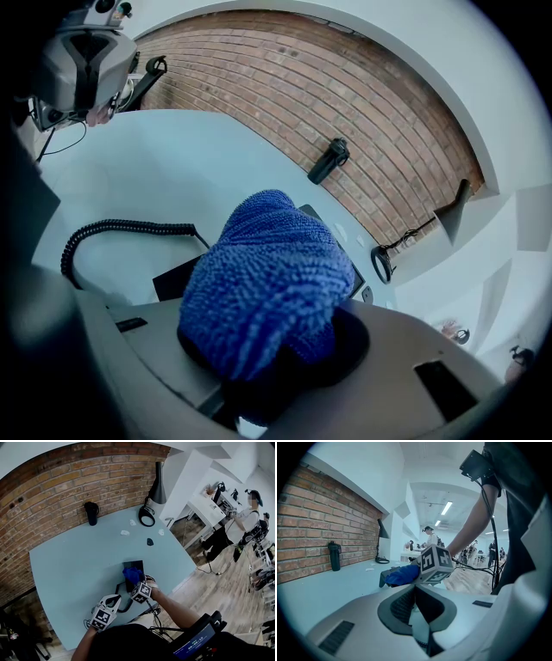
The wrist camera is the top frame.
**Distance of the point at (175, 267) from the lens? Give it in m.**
It's about 0.129 metres away.

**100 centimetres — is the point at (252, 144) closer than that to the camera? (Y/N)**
Y

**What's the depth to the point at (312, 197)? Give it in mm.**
It's 436 millimetres away.

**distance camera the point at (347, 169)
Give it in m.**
Somewhere near 0.508 metres.

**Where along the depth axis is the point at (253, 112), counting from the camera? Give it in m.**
I'd estimate 0.558 metres.

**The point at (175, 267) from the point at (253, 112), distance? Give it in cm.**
74.4 centimetres or so.

